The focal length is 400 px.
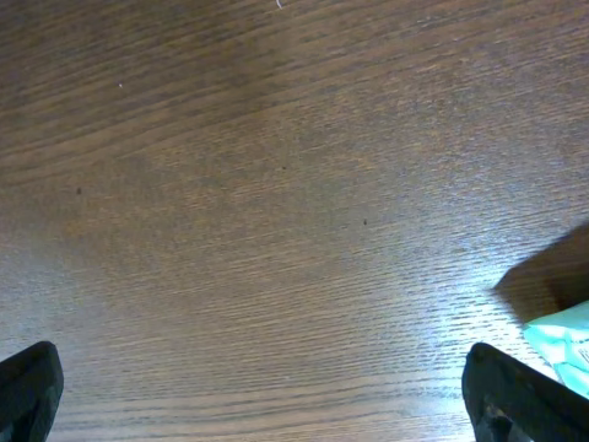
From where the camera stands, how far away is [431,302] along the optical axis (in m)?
0.198

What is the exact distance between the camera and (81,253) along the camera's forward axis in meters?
0.200

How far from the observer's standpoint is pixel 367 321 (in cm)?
20.3

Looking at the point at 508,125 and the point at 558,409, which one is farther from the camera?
the point at 508,125

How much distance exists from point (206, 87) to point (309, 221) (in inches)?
3.02

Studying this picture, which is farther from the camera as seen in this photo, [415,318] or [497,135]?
[415,318]

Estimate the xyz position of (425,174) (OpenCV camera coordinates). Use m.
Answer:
(0.057, -0.020, 0.181)

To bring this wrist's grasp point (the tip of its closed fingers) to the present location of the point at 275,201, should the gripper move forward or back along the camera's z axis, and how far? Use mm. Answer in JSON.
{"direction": "forward", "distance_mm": 93}

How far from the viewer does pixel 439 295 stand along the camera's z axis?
19.7cm

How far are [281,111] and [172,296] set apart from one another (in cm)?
11.0

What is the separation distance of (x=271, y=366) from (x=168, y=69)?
0.157 m

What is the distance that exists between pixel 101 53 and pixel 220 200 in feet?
0.281

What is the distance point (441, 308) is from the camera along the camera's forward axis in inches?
7.81

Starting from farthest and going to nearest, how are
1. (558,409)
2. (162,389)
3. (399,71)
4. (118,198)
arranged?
(162,389) > (118,198) > (399,71) > (558,409)

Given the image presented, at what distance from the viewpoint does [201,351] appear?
21.3 centimetres

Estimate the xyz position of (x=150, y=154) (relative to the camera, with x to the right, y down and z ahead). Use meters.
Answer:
(-0.069, -0.032, 0.184)

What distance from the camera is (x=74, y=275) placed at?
20.4 cm

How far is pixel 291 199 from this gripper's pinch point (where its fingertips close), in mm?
103

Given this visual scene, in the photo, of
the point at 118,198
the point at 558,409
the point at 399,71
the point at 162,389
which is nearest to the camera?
the point at 558,409

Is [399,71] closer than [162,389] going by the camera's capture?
Yes

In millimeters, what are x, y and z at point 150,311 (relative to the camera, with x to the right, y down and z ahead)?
(-78, 49, 208)

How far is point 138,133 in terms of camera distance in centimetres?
18.1

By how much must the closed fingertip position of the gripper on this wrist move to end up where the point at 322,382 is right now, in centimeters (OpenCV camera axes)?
(2.4, 5.1, 12.0)

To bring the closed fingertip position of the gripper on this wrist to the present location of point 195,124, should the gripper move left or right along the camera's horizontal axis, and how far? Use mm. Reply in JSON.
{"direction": "left", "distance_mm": 36}

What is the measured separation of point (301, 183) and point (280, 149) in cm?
1.8

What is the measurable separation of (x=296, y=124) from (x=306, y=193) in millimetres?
31

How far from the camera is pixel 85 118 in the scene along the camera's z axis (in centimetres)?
18.0
